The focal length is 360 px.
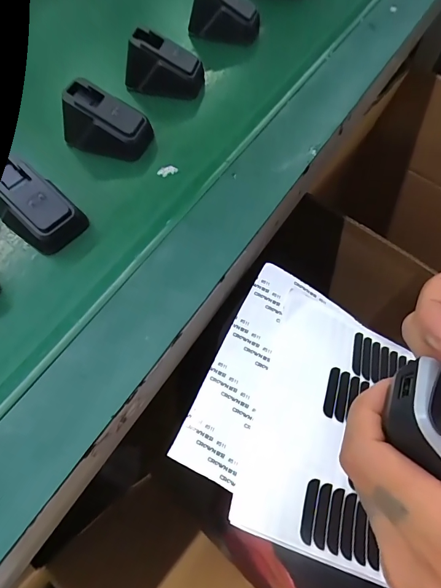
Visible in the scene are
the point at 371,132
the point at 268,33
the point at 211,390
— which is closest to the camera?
the point at 211,390

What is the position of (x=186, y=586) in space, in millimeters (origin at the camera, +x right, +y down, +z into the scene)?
(-43, 373, 461)

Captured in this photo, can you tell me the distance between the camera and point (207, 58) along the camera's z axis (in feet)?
1.376

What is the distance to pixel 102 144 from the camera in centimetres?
30.1

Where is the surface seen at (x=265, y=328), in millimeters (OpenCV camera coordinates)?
(35, 27, 281)

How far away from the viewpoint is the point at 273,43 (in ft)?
1.815

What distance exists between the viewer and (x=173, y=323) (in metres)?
0.238

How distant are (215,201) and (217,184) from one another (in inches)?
0.66

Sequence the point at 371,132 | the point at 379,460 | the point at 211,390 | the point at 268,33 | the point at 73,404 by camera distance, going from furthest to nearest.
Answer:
1. the point at 371,132
2. the point at 268,33
3. the point at 211,390
4. the point at 73,404
5. the point at 379,460

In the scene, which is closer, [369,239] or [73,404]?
[73,404]

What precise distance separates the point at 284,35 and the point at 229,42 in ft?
0.638

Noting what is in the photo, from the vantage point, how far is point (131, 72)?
1.107 ft

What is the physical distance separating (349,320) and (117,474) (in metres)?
0.770

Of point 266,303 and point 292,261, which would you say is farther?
point 292,261

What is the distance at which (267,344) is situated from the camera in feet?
0.910

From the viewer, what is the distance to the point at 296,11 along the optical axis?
0.491 metres

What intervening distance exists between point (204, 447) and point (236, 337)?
0.082m

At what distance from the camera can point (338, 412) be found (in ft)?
0.852

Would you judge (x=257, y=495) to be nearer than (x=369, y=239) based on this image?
Yes

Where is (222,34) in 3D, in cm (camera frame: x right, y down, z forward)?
(0.2, -28.2, 39.3)

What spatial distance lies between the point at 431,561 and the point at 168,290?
19.2cm

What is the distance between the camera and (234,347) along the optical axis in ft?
0.913

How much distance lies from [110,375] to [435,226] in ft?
2.707
